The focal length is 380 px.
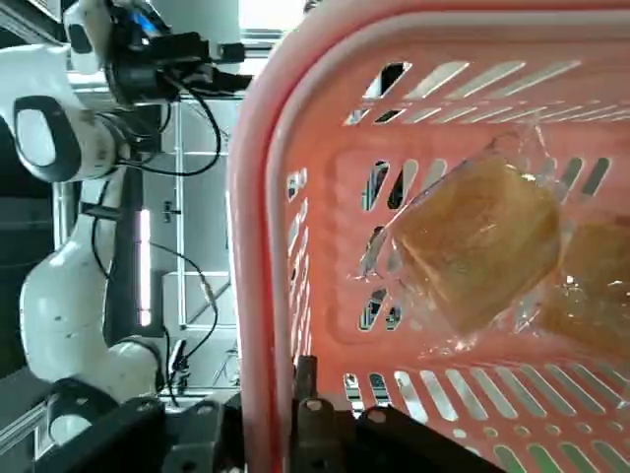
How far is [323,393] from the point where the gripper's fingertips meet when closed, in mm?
68

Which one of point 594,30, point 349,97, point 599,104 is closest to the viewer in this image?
point 594,30

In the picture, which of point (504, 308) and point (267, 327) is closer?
point (267, 327)

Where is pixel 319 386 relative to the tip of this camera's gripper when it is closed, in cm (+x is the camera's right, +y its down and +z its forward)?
(1.1, 3.5, 7.5)

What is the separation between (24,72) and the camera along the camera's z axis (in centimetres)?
46.3

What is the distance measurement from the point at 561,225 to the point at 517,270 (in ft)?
0.131

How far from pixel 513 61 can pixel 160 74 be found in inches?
18.04

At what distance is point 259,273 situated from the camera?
0.093 meters

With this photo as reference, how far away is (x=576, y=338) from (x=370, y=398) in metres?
0.151

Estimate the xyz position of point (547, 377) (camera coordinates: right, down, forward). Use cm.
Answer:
(14.5, 8.7, 23.7)

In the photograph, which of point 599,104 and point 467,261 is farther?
point 467,261

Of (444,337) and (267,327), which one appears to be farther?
(444,337)

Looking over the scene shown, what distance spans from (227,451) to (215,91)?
0.511 meters

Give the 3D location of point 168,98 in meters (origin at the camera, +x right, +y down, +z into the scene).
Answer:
(-0.192, -0.183, 0.494)

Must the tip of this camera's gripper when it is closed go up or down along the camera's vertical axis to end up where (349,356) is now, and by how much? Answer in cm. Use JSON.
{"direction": "down", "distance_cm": 2.5}

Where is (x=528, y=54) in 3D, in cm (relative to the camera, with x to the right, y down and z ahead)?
(5.6, -4.8, 9.9)

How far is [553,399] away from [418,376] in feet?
0.248

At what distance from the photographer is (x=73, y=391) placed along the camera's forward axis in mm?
543

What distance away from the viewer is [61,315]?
1.806 feet

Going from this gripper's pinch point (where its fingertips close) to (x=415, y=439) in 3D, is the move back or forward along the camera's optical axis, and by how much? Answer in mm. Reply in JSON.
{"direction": "back", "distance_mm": 62}

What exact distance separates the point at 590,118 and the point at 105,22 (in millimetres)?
510

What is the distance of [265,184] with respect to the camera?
0.090 meters

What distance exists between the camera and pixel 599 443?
7.58 inches

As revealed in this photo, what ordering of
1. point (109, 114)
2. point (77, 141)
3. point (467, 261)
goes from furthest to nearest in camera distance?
point (109, 114) → point (77, 141) → point (467, 261)

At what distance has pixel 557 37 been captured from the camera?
8.7 centimetres

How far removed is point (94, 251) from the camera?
59.8 centimetres

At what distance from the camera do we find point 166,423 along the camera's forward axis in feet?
0.333
